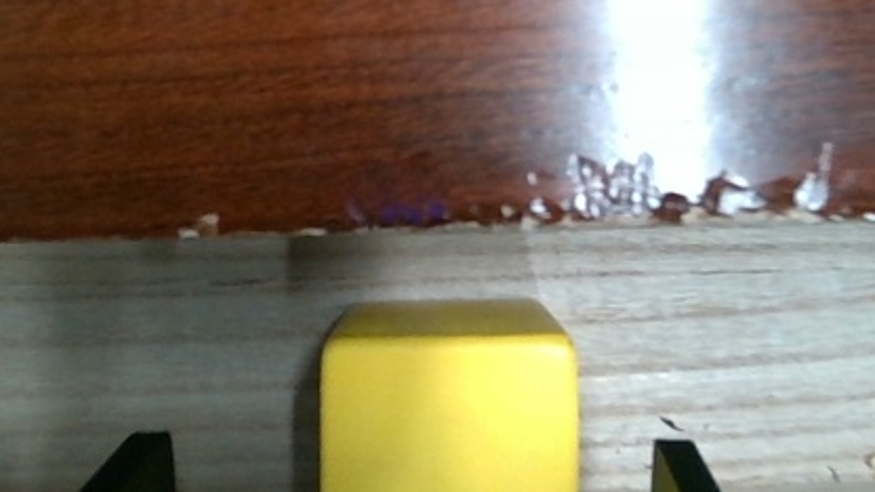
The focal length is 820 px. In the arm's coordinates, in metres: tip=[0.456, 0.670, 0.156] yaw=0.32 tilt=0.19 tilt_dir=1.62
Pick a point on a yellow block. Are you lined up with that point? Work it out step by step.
Yellow block: at (449, 400)
Going straight down, the gripper lands at: (420, 459)
Gap right in the picture ≈ 0.006 m
Gap up in the picture ≈ 0.012 m
Picture right, in the arm's axes = (cos(yaw), sin(yaw)) = (cos(0.32), sin(0.32)) = (0.949, 0.315)
Picture up, in the arm's axes = (-sin(yaw), cos(yaw)) = (-0.315, 0.949)
Move = gap right · picture right + gap up · picture up = 0.006 · (0.949, 0.315) + 0.012 · (-0.315, 0.949) = (0.002, 0.013) m
New position = tip + move = (0.456, 0.670) + (0.002, 0.013) = (0.458, 0.683) m
Distance to move = √(0.002² + 0.013²) = 0.013 m
Lined up (within 0.02 m)? 0.013 < 0.02, so yes
